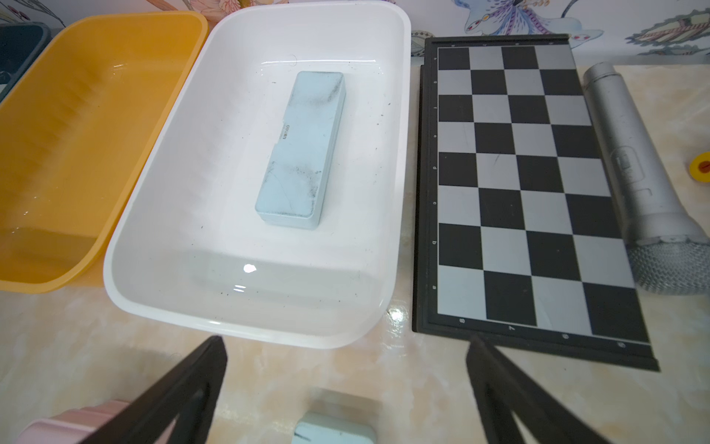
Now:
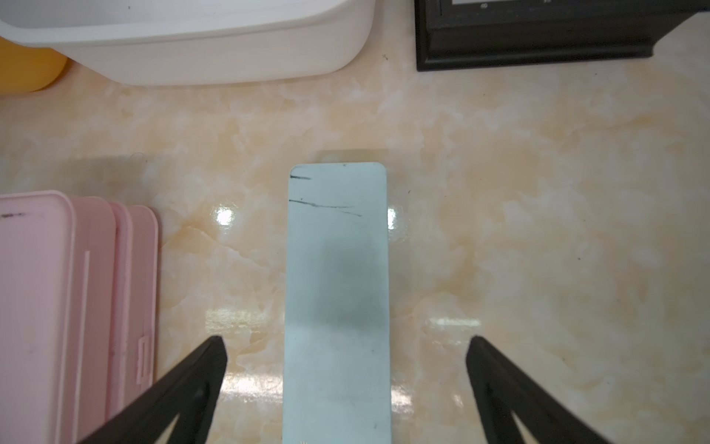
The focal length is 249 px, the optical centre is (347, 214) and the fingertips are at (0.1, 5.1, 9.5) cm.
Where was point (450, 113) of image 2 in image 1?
[438, 378]
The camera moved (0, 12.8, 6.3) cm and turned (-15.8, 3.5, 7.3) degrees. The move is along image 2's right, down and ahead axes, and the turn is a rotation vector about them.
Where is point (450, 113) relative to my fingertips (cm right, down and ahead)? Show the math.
In image 1: (438, 378)
Lens distortion: small, but non-square pixels can throw off triangulation
Estimated depth ≈ 18.4 cm
Right of the camera ≈ 7.6 cm
Down from the camera ≈ -7.0 cm
From the fingertips = (right, down, depth) - fingertips = (7.6, -7.0, 18.4) - (0.1, 5.1, 9.5) = (7.5, -12.1, 8.9) cm
Would the fingertips close on that exact spot? no
